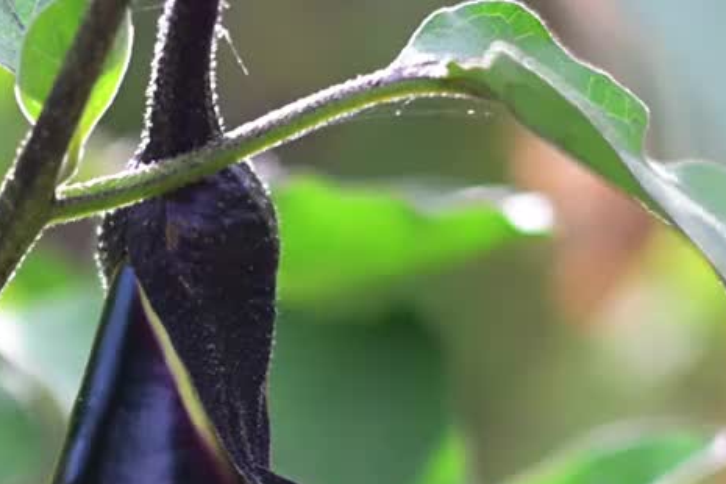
Prompt: Could you check if the thin twig near (x=256, y=141) is closer to the camera than 1 metre? True or false?
Response: True

Prompt: Which is closer to where the photo was taken from, pixel (x=369, y=228) or pixel (x=211, y=233)? Answer in a sentence.
Response: Comparing how far pixel (x=369, y=228) and pixel (x=211, y=233) are from the camera, the nearer is pixel (x=211, y=233).

Prompt: Pixel (x=364, y=461) or pixel (x=213, y=408): which one is farther away from the camera? Answer in a sentence.
Response: For pixel (x=364, y=461) versus pixel (x=213, y=408), the deeper object is pixel (x=364, y=461).

